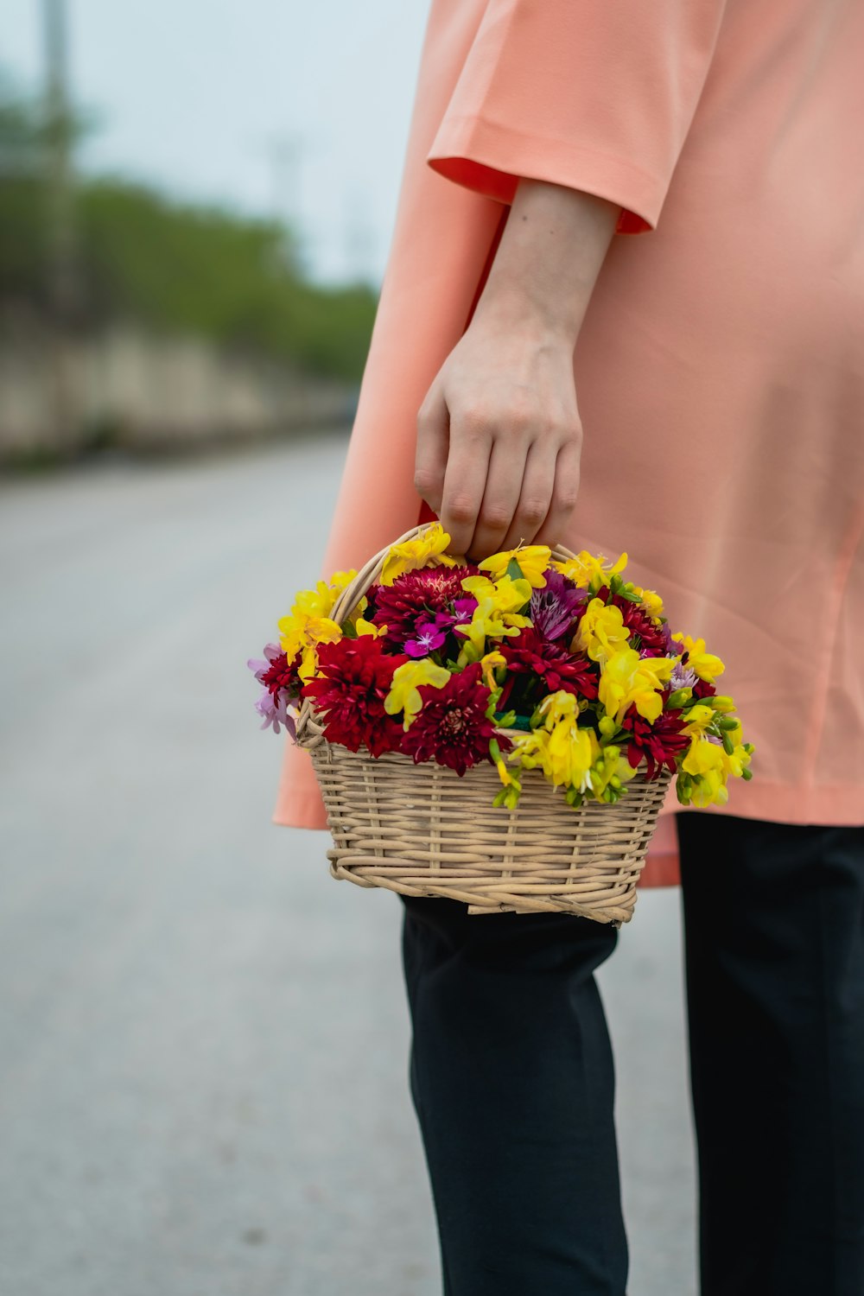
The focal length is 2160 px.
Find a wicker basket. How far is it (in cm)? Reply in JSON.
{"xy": [475, 834], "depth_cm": 108.3}
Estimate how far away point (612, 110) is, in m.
1.130
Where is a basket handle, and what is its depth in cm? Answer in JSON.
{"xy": [349, 606], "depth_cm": 114.9}
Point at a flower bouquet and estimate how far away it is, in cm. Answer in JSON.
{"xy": [498, 725], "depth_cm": 107.3}
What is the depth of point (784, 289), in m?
1.184
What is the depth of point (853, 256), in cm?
118.8
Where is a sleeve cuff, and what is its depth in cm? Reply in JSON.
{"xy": [540, 161], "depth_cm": 112.5}
